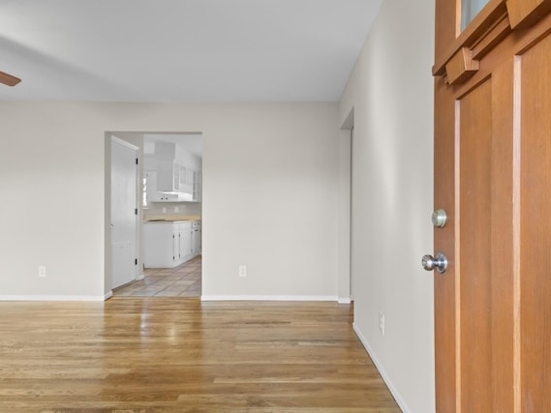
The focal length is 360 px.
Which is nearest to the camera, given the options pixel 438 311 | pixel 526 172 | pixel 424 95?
pixel 526 172

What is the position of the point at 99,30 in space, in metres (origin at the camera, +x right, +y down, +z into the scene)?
(-1.25, -1.26, 2.57)

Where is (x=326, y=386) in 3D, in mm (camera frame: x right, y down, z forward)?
(304, 1063, 2089)

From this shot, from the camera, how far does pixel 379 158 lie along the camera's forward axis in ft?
7.48

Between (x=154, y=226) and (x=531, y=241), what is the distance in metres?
6.43

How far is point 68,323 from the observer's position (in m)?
3.32

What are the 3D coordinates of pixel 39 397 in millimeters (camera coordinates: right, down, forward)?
(-1321, 1068, 2034)

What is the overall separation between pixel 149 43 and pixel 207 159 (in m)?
1.57

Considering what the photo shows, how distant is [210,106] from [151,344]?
8.70ft

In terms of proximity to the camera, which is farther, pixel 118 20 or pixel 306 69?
pixel 306 69

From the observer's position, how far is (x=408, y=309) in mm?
1717

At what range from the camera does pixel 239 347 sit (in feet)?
8.80

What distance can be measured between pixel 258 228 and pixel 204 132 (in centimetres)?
128

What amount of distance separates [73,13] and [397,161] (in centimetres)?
227

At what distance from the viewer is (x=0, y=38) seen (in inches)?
106

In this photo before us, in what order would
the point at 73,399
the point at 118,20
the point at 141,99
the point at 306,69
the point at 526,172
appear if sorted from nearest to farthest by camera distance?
the point at 526,172, the point at 73,399, the point at 118,20, the point at 306,69, the point at 141,99

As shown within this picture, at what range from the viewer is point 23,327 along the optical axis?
3219mm

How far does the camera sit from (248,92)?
382cm

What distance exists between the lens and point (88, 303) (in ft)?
13.3

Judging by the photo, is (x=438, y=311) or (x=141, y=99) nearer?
(x=438, y=311)

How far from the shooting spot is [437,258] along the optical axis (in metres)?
0.98

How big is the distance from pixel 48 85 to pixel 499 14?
4158mm

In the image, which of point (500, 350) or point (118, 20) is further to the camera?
point (118, 20)
